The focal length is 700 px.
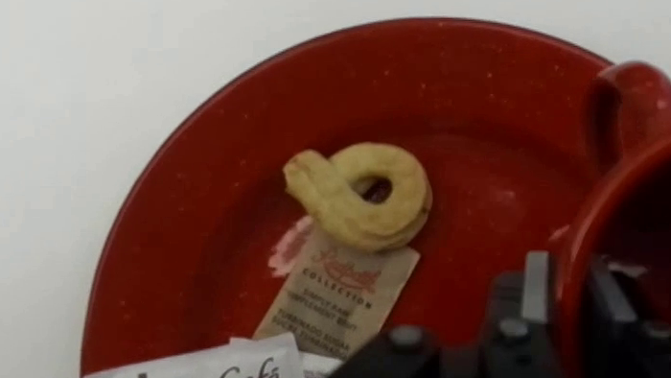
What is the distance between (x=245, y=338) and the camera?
0.933 feet

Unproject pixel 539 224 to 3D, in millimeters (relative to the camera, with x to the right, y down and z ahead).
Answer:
(79, 13, 264)

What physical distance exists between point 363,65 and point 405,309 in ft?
0.312

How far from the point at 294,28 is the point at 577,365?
7.64 inches

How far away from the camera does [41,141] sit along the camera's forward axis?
30.9cm

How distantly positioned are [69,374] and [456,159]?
7.10 inches

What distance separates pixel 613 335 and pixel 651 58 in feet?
0.564

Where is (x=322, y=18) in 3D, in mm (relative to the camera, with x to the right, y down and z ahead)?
(-4, -69, 291)

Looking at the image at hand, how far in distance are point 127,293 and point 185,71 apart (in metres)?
0.092

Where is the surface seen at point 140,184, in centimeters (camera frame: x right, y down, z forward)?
(-7.3, -0.1, 28.0)

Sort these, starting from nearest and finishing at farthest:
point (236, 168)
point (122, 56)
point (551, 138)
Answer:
1. point (551, 138)
2. point (236, 168)
3. point (122, 56)

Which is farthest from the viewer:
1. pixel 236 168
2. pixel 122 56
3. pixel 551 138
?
pixel 122 56

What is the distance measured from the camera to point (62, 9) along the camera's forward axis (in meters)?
0.312

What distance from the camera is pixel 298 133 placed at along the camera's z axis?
275mm

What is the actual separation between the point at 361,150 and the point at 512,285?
0.123 m

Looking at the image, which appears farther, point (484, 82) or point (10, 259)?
point (10, 259)

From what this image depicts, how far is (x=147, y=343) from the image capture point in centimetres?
28.0

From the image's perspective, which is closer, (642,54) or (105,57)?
(642,54)

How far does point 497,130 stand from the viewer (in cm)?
26.3

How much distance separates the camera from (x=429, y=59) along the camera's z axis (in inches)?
10.30

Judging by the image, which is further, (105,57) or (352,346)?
(105,57)

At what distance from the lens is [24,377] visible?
0.995 feet

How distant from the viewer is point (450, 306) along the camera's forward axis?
270 mm
